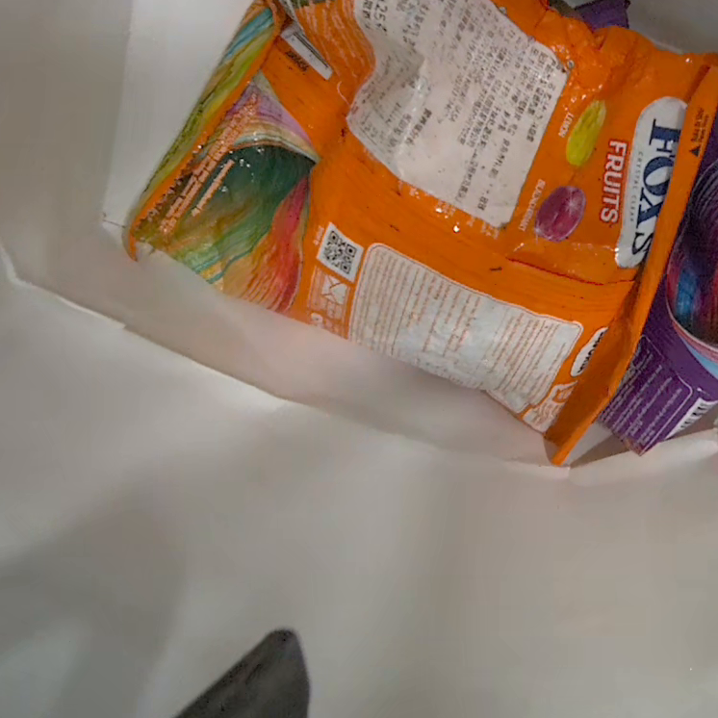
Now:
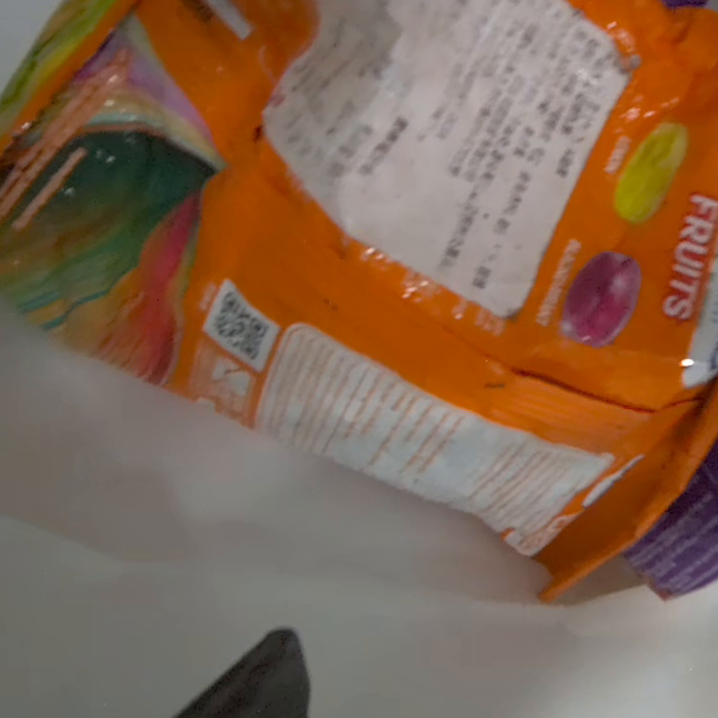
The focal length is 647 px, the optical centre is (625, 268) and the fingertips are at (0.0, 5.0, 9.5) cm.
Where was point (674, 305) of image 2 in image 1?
[607, 214]
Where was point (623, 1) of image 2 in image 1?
[560, 27]
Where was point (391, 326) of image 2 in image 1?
[431, 237]
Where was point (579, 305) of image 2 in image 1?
[546, 218]
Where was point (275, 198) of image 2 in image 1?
[357, 166]
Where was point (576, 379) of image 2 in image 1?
[548, 263]
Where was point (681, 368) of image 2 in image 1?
[614, 252]
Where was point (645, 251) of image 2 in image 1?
[586, 182]
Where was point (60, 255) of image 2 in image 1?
[219, 231]
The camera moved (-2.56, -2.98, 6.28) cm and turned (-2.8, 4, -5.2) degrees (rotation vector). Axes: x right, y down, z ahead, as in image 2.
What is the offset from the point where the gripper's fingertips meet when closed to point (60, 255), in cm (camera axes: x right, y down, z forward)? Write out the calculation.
In image 1: (219, 231)
Lens distortion: small
Without the rotation = (219, 231) rotated by (2.8, -4, 5.2) degrees = (157, 156)
Disparity in y = 156 − 255 = -99 px
Pixels from centre = 156 − 268 = -112 px
Depth = (focal length × move down − pixels from centre × move ahead) ÷ disparity = (647 × (-2.98) − (-112) × 6.28) ÷ (-99) = (-1928.06 − (-703.36)) ÷ (-99) = -1224.7 ÷ (-99) = 12.4 cm
Right of the camera = (x − centre x) × depth ÷ focal length = (60 − 625) × 12.4 ÷ 647 = -10.8 cm
Down from the camera = (y − centre y) × depth ÷ focal length = (255 − 268) × 12.4 ÷ 647 = -0.2 cm
Offset = (right, down, depth) − fingertips = (-10.8, -0.2, 12.4) − (0.0, 5.0, 9.5) = (-10.8, -5.2, 2.9) cm
Between the fingers? no
